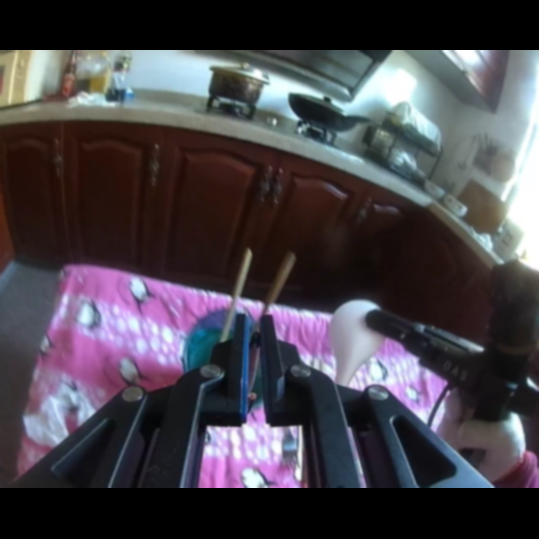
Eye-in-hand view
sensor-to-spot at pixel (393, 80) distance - 1068 millimeters
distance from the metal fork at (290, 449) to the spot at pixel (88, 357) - 342 millimeters
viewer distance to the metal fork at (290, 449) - 313 millimeters
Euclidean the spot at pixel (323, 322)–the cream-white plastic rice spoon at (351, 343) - 278 millimeters
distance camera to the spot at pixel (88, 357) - 295 millimeters
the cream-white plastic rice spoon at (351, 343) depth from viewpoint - 208 millimeters
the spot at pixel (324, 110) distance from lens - 852 millimeters
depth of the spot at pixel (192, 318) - 408 millimeters
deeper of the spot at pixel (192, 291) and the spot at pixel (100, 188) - the spot at pixel (100, 188)
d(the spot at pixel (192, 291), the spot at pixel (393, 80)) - 1626 millimeters
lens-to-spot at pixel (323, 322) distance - 481 millimeters
